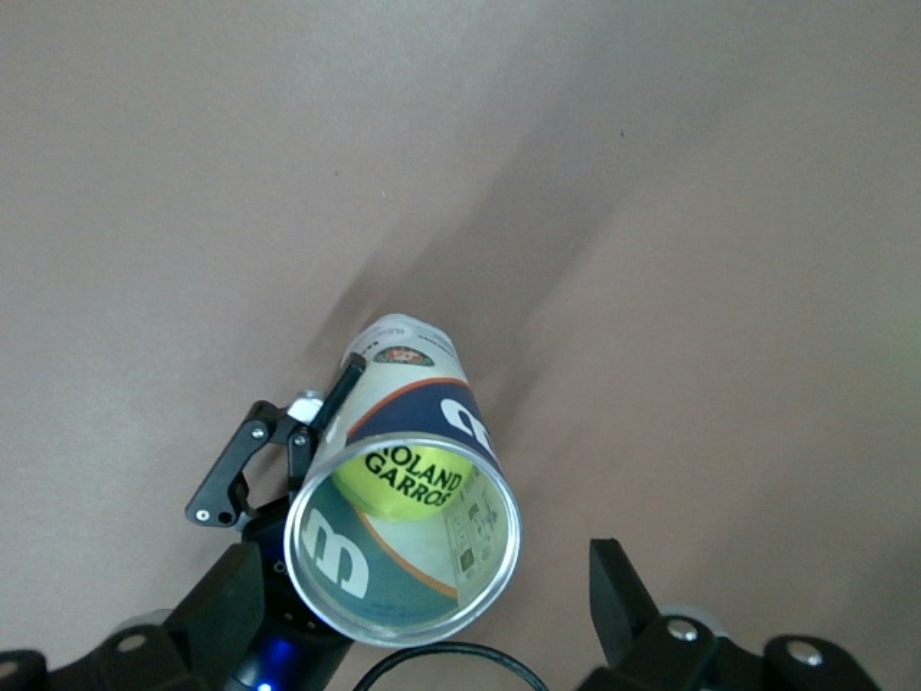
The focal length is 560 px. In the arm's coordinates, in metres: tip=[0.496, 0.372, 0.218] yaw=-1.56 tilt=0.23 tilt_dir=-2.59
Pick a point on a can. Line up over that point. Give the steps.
Can: pixel (400, 553)
Where the gripper would land: (415, 446)
Gap right in the picture ≈ -0.007 m
Gap up in the picture ≈ -0.045 m
Picture right, in the arm's axes = (cos(yaw), sin(yaw)) = (cos(-1.56), sin(-1.56)) = (0.011, -1.000)
Picture up, in the arm's axes = (-sin(yaw), cos(yaw)) = (1.000, 0.011)
Move = gap right * picture right + gap up * picture up = -0.007 * (0.011, -1.000) + (-0.045) * (1.000, 0.011) = (-0.045, 0.007) m
Goal = tip + move = (0.496, 0.372) + (-0.045, 0.007) = (0.451, 0.379) m
Length of the move = sqrt((-0.045)^2 + 0.007^2) = 0.046 m
Lined up before the move (within 0.02 m)? 0.046 >= 0.02, so no
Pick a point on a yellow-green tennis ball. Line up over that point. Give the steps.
Yellow-green tennis ball: pixel (397, 482)
Where the gripper would land: (415, 446)
Gap right in the picture ≈ -0.007 m
Gap up in the picture ≈ -0.019 m
Picture right, in the arm's axes = (cos(yaw), sin(yaw)) = (cos(-1.56), sin(-1.56)) = (0.011, -1.000)
Picture up, in the arm's axes = (-sin(yaw), cos(yaw)) = (1.000, 0.011)
Move = gap right * picture right + gap up * picture up = -0.007 * (0.011, -1.000) + (-0.019) * (1.000, 0.011) = (-0.019, 0.007) m
Goal = tip + move = (0.496, 0.372) + (-0.019, 0.007) = (0.477, 0.379) m
Length of the move = sqrt((-0.019)^2 + 0.007^2) = 0.02025 m
Lined up before the move (within 0.02 m)? 0.02025 >= 0.02, so no
